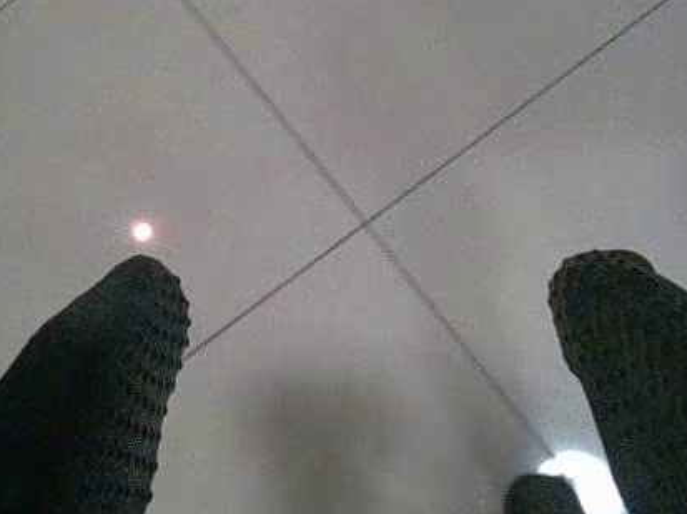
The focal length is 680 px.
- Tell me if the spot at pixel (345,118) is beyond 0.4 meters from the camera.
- Yes.
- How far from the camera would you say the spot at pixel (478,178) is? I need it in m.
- Looks like 0.68 meters.
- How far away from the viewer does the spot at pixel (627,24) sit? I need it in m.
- Estimated at 0.70 meters.
